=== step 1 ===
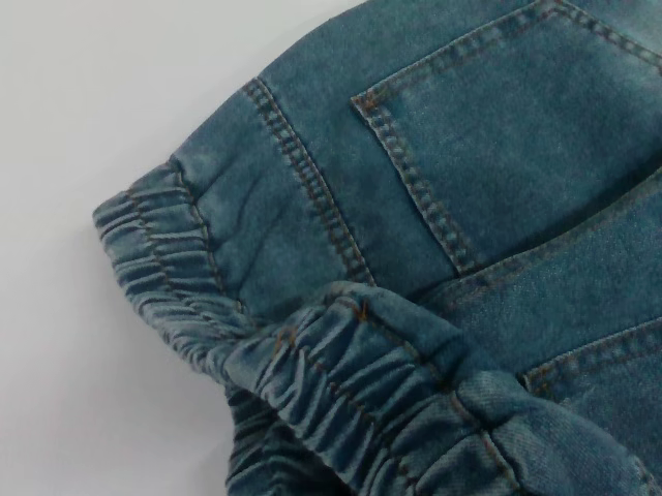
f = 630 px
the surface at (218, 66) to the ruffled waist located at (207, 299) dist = 4.9 inches.
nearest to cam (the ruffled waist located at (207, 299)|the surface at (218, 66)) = The ruffled waist located at (207, 299).
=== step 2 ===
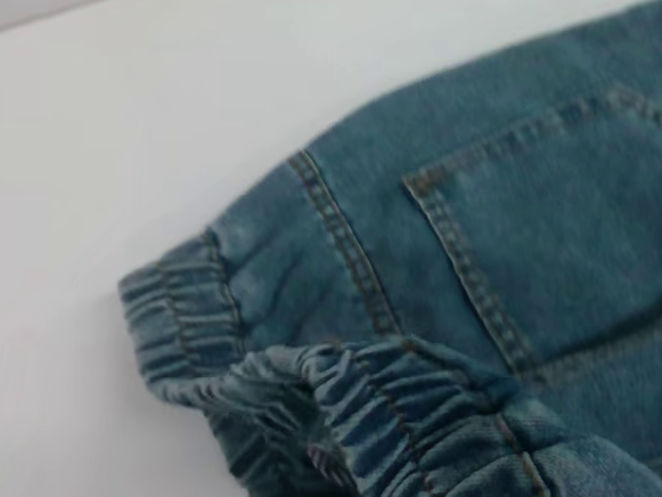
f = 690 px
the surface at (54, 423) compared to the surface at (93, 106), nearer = The surface at (54, 423).
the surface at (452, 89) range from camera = 12.3 inches.
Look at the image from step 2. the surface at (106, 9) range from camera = 14.9 inches.
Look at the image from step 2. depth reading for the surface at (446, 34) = 13.9 inches.
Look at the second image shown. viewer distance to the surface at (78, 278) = 11.9 inches.
